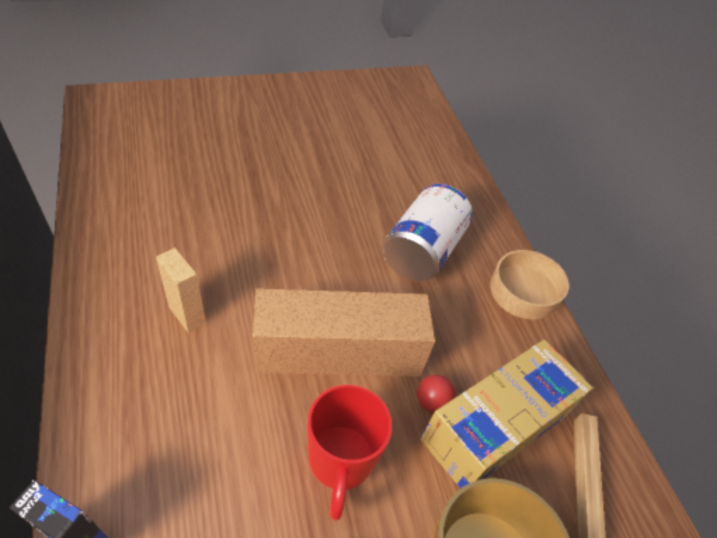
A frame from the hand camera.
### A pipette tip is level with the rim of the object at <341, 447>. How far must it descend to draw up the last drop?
roughly 7.6 centimetres

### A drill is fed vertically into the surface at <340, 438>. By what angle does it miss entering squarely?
roughly 0 deg

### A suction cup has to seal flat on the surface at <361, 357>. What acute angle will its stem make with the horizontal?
roughly 0 deg

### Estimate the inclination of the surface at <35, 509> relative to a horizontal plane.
roughly 0 deg

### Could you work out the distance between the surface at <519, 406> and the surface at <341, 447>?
roughly 17.5 centimetres

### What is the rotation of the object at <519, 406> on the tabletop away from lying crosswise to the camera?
roughly 37 deg

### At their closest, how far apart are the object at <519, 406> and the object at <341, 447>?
roughly 4.8 centimetres

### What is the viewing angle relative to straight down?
roughly 41 deg

